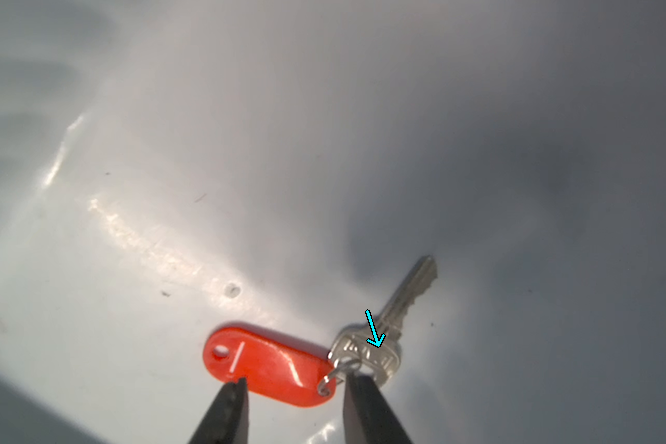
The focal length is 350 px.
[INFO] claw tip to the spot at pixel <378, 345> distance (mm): 39
